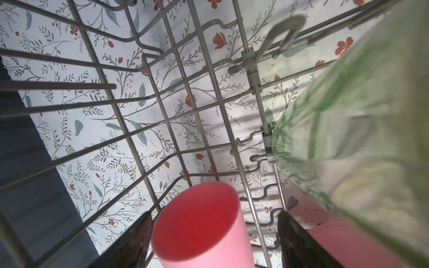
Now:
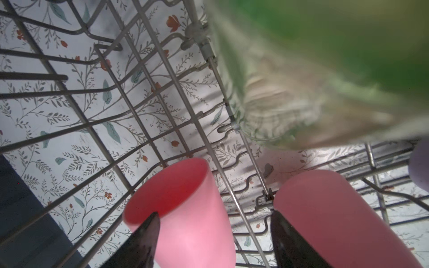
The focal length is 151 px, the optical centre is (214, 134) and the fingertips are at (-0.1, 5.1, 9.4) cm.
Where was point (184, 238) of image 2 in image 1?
out of view
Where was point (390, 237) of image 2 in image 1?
out of view
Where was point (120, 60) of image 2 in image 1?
[161, 68]
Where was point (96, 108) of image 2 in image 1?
[129, 108]
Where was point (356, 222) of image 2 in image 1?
out of view
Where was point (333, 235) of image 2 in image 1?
out of view
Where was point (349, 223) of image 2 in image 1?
out of view
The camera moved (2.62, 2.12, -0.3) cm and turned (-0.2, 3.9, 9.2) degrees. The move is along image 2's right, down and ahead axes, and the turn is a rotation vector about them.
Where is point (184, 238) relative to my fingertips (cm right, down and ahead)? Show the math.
Same point in image 1: out of view, so can't triangulate
Depth ≈ 10.1 cm
Right of the camera ≈ -2.0 cm
Down from the camera ≈ 6.6 cm
Offset = (right, down, depth) - fingertips = (-2.0, 6.6, 10.1) - (-0.1, 5.1, 9.4) = (-1.9, 1.5, 0.7) cm
If I closed now, would that point be between the fingertips? maybe
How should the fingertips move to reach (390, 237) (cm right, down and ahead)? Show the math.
Same point in image 1: out of view, so can't triangulate
Depth ≈ 10.0 cm
Right of the camera ≈ 11.7 cm
Down from the camera ≈ 6.4 cm
Offset = (right, down, depth) - fingertips = (11.7, 6.4, 10.0) - (-0.1, 5.1, 9.4) = (11.8, 1.3, 0.6) cm
If I closed now, would that point be between the fingertips? no
